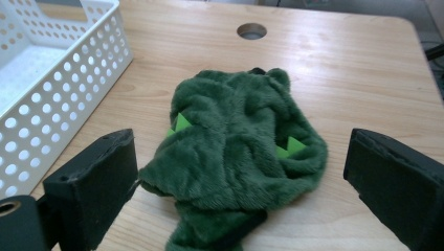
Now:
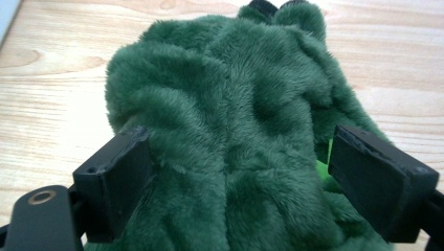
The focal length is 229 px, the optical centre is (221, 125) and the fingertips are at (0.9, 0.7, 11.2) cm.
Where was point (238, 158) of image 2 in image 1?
[233, 128]
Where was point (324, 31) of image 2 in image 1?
[288, 83]
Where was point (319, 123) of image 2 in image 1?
[283, 128]
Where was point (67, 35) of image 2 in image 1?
[150, 79]
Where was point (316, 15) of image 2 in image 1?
[284, 75]
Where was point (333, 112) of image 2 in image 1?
[291, 123]
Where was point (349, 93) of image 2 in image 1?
[298, 111]
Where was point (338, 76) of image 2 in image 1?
[290, 101]
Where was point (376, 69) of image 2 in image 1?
[325, 109]
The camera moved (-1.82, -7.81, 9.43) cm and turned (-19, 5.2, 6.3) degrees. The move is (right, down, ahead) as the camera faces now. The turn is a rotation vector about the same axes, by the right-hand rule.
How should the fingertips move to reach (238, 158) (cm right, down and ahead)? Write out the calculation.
In image 1: (233, 128)
Lens distortion: small
With the camera's turn undone = (233, 128) rotated by (19, -5.2, -6.3) degrees = (208, 49)
Shift in y = 49 - 158 = -109 px
Pixels from centre = 49 - 125 = -76 px
Depth = (focal length × move down - pixels from centre × move ahead) / shift = (229 × (-7.81) - (-76) × 9.43) / (-109) = (-1788.49 - (-716.68)) / (-109) = -1071.81 / (-109) = 9.8 cm
Right of the camera = (x - centre x) × depth / focal length = (238 - 221) × 9.8 / 229 = 0.7 cm
Down from the camera = (y - centre y) × depth / focal length = (158 - 125) × 9.8 / 229 = 1.4 cm
Offset = (right, down, depth) - fingertips = (0.7, 1.4, 9.8) - (0.9, 0.7, 11.2) = (-0.2, 0.7, -1.4) cm
Would closing now pinch that exact spot? yes
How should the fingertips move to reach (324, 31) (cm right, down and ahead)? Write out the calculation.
In image 1: (288, 83)
Lens distortion: small
With the camera's turn undone = (288, 83) rotated by (19, -5.2, -6.3) degrees = (263, -9)
Shift in x = 263 - 324 = -61 px
Pixels from centre = 263 - 221 = 42 px
Depth = (focal length × move right - pixels from centre × move ahead) / shift = (229 × (-1.82) - 42 × 9.43) / (-61) = (-416.78 - 396.06) / (-61) = -812.84 / (-61) = 13.3 cm
Right of the camera = (x - centre x) × depth / focal length = (324 - 221) × 13.3 / 229 = 6.0 cm
Down from the camera = (y - centre y) × depth / focal length = (31 - 125) × 13.3 / 229 = -5.5 cm
Offset = (right, down, depth) - fingertips = (6.0, -5.5, 13.3) - (0.9, 0.7, 11.2) = (5.1, -6.2, 2.1) cm
Would closing now pinch that exact spot? no
